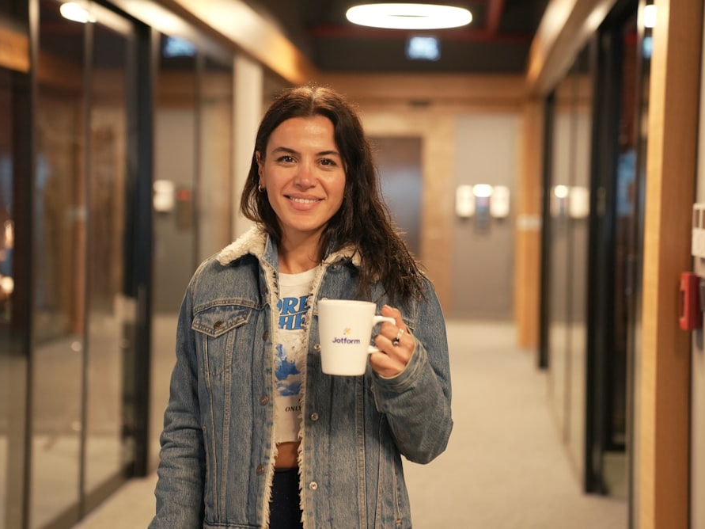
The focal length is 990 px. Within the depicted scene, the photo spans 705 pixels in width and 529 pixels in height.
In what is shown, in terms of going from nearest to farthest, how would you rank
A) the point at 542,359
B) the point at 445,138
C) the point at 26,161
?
the point at 26,161 → the point at 542,359 → the point at 445,138

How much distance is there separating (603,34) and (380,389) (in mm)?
4343

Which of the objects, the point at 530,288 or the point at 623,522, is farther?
the point at 530,288

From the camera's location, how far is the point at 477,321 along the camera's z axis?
13732mm

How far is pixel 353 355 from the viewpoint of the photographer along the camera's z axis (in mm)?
1600

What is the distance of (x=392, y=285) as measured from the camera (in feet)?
5.96

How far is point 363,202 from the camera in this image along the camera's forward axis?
1.92 metres

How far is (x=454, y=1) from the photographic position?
10487 millimetres

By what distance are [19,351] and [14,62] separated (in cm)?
116

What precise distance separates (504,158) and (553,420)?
6.73 meters

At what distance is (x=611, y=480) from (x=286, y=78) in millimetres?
5571

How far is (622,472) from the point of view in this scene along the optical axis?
527 cm

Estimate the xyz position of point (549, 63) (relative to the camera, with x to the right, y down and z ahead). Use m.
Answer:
(1.71, -1.74, 8.57)

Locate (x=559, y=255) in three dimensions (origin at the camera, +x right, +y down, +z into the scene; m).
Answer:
(1.66, -0.07, 7.96)

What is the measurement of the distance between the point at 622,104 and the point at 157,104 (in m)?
2.63

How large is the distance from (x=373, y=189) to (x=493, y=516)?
11.6ft

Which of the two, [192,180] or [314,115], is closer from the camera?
[314,115]

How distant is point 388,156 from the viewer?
1374 cm

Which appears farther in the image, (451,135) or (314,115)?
(451,135)

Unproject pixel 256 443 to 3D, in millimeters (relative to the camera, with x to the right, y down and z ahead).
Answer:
(-177, 330, 1826)

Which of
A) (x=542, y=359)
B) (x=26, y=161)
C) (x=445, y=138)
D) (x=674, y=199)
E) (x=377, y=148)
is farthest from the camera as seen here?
(x=445, y=138)

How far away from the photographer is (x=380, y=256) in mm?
1857

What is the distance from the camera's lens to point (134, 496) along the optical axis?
5.28 m
